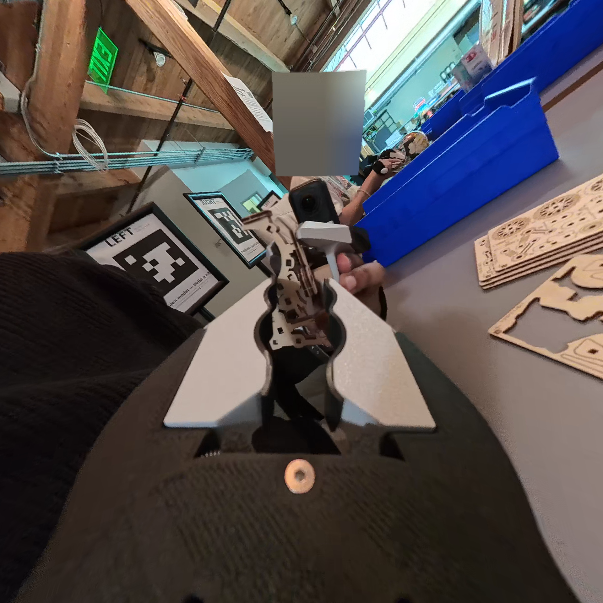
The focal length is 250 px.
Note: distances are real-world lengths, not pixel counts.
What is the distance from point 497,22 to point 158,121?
435.5cm

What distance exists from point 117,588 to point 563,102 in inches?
30.21

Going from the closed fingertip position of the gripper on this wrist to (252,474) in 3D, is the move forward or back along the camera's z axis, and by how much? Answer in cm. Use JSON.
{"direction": "back", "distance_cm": 10.3}

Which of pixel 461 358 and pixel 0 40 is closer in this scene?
pixel 461 358

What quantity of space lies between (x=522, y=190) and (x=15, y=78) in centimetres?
346.4

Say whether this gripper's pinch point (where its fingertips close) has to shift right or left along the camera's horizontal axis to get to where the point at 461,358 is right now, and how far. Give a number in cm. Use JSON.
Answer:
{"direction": "right", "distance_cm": 13.1}

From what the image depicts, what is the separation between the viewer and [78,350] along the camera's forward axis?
0.23 m

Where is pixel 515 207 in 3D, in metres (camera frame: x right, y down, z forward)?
(0.266, -0.117, 0.315)

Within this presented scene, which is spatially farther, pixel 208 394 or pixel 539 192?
pixel 539 192

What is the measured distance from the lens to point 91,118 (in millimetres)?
2895

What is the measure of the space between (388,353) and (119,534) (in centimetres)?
7.5

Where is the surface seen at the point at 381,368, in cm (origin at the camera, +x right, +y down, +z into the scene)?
(2.5, 2.1, 7.8)

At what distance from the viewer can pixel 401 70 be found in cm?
479.8

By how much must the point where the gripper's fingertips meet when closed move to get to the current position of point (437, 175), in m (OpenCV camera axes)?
(0.197, -0.167, 0.212)

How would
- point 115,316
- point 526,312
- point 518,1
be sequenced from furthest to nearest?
point 518,1 → point 115,316 → point 526,312

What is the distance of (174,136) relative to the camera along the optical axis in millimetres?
4144

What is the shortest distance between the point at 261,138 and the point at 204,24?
261.3 cm

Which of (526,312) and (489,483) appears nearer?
(489,483)

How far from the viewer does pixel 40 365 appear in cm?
20.3

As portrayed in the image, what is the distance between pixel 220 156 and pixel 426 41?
13.746 ft

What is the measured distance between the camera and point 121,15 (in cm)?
236.5

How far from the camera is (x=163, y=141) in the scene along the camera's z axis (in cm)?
368.3

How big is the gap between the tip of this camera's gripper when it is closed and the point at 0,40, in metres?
3.43

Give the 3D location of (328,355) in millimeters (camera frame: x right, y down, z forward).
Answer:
(31, 61, 287)

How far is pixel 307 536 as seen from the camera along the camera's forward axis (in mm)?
42

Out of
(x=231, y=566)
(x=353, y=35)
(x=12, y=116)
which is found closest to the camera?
(x=231, y=566)

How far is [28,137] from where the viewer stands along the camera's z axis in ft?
7.38
